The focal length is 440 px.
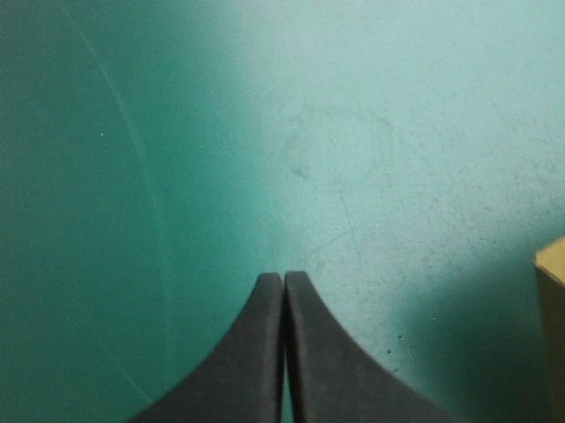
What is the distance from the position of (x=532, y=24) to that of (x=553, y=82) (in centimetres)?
6.4

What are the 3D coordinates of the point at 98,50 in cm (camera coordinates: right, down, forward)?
(-16.5, -12.7, 40.2)

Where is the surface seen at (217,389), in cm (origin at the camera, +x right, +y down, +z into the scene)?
(-0.9, 3.0, 6.7)

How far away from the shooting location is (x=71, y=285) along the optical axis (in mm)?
334

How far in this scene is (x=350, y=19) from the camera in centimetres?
41.0

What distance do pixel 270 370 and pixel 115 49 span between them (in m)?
0.39

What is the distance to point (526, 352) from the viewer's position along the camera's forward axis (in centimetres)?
31.5

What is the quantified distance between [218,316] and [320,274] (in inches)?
3.24

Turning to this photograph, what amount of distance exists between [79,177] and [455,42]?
1.149ft

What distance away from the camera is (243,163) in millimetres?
364

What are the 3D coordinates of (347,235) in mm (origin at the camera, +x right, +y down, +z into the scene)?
(54, 36, 344)

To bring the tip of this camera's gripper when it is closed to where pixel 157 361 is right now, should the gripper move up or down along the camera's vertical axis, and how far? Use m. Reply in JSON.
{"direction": "down", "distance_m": 0.092}

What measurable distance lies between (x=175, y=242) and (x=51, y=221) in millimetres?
101

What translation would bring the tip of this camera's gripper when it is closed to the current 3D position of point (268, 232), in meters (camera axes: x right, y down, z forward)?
(-0.010, 0.002, 0.225)

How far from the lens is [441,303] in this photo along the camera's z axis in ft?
1.07

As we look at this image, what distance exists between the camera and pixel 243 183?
358mm

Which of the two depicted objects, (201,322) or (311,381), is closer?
(311,381)

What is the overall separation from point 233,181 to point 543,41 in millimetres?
307

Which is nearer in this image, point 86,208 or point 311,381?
point 311,381

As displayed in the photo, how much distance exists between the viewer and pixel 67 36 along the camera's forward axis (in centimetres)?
40.7

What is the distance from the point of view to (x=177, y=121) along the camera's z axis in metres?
0.38

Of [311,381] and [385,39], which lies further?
[385,39]

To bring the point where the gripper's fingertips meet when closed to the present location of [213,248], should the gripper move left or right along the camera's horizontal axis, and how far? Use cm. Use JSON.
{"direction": "left", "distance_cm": 5.3}

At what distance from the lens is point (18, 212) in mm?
353

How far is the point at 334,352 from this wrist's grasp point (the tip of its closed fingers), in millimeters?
44
